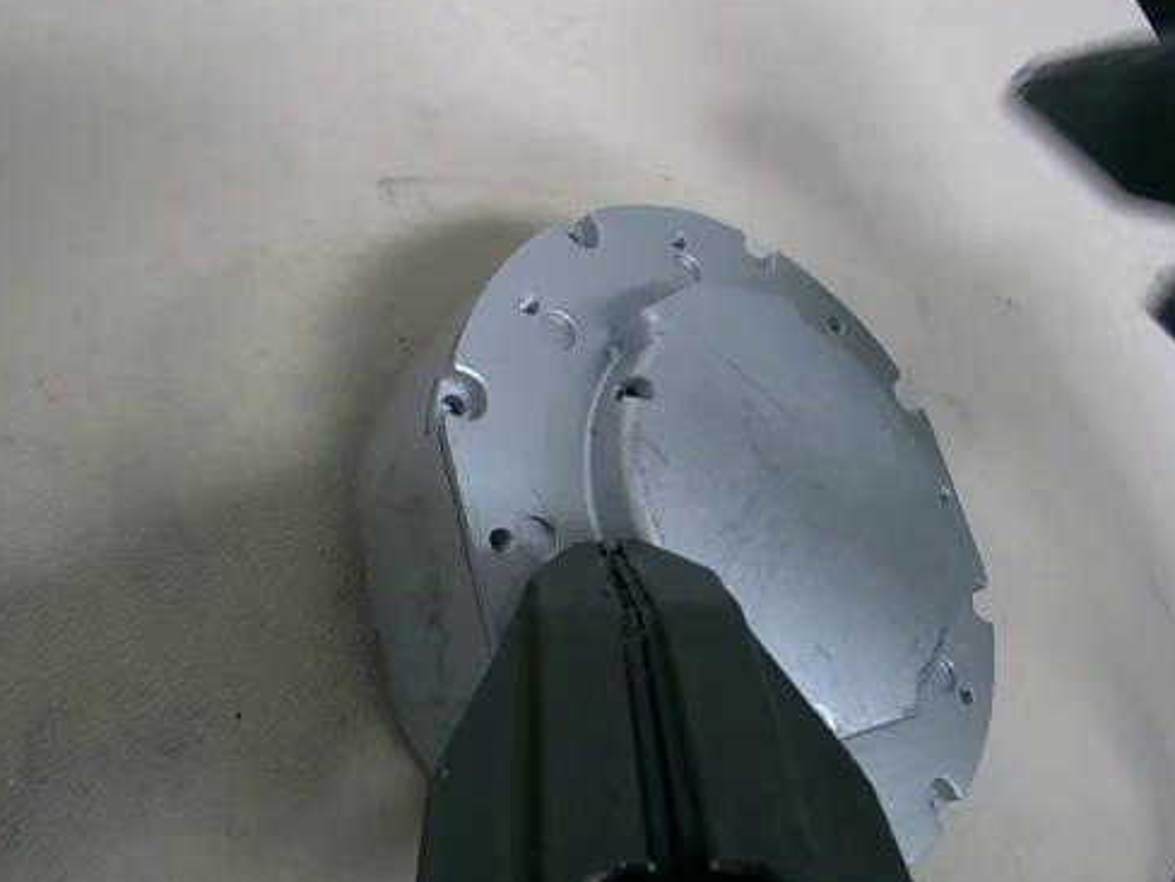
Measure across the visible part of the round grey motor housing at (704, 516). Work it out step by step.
Actual size ~ 9.2 cm
Endpoints: (367, 451), (982, 571)
Apparent size = sqrt((982 - 367)**2 + (571 - 451)**2) = 627 px
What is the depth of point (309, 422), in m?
0.130
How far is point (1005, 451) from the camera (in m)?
0.226
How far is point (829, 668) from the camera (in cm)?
11.6
